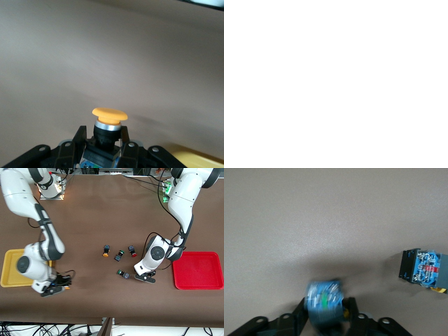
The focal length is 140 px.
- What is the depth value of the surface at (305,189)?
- 6.2 in
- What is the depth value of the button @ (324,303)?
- 5.1 in
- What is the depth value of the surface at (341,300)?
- 5.3 in
